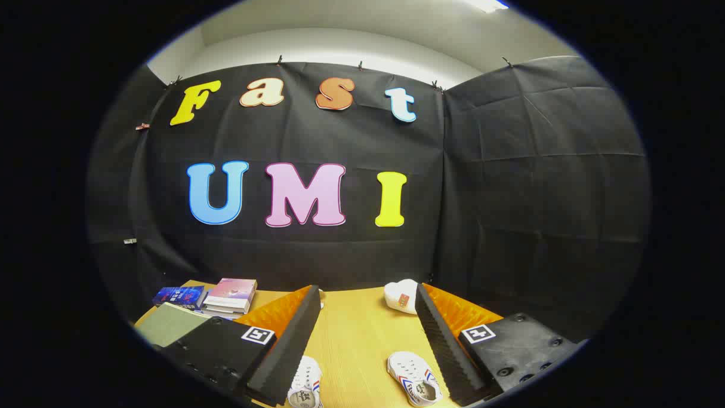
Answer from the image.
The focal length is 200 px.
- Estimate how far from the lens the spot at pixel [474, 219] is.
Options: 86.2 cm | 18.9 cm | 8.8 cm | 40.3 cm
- 86.2 cm
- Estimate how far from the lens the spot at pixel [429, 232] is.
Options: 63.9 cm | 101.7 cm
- 101.7 cm
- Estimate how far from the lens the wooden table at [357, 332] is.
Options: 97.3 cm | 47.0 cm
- 47.0 cm
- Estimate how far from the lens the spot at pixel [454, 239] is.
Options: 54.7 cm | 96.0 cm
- 96.0 cm
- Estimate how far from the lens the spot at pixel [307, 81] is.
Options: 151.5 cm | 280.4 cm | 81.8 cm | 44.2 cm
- 81.8 cm
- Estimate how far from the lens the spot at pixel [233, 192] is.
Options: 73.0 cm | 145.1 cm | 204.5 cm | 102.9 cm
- 73.0 cm
